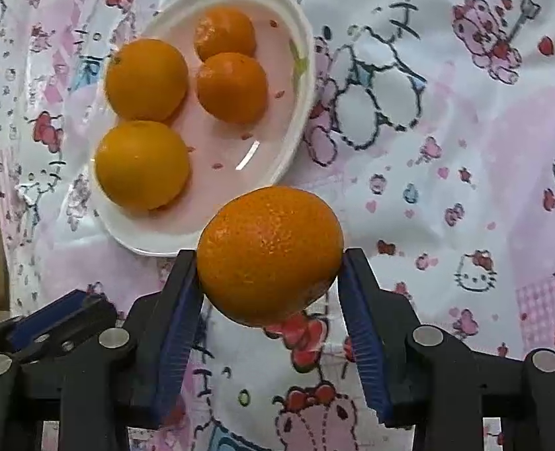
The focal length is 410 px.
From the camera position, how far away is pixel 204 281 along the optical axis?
113 millimetres

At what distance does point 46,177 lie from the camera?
1.128 ft

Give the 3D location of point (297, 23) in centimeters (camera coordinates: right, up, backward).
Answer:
(1.2, 11.4, -21.2)

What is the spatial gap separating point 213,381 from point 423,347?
178mm

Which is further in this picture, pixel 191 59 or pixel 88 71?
pixel 88 71

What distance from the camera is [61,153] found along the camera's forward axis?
0.344m

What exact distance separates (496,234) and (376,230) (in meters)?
0.056

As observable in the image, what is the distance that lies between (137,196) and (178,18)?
146mm

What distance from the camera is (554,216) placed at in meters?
0.142

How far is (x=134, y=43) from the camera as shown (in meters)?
0.257

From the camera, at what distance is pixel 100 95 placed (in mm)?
326

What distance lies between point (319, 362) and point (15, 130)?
0.470m

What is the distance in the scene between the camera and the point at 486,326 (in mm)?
146

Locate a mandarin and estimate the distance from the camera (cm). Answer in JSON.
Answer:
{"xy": [268, 256], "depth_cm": 10.8}

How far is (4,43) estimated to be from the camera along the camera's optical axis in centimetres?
42.2

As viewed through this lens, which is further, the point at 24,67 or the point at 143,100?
the point at 24,67

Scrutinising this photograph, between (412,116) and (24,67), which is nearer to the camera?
(412,116)

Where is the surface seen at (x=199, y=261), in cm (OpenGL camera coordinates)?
(-2.2, -1.1, -11.4)
